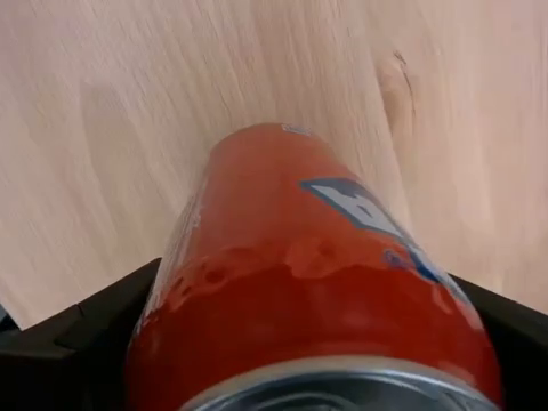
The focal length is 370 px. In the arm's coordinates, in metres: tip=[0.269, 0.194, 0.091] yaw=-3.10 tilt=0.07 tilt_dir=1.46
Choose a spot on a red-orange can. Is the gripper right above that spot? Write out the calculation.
Red-orange can: at (313, 284)
Where the gripper would land: (279, 202)
Offset right in the image ≈ -0.001 m
Offset up in the image ≈ 0.027 m (measured parallel to the ground, though from here the point appears below the landing spot)
Image right, in the arm's axes = (cos(yaw), sin(yaw)) = (cos(-3.10), sin(-3.10)) = (-0.999, -0.042)
Image up, in the arm's axes = (-sin(yaw), cos(yaw)) = (0.042, -0.999)
Move = offset right · image right + offset up · image up = -0.001 · (-0.999, -0.042) + 0.027 · (0.042, -0.999) = (0.002, -0.027) m
Target = tip + move = (0.269, 0.194) + (0.002, -0.027) = (0.271, 0.167) m
Distance to move = √(0.002² + (-0.027)²) = 0.027 m
Lined up (within 0.02 m)? 0.027 ≥ 0.02, so no
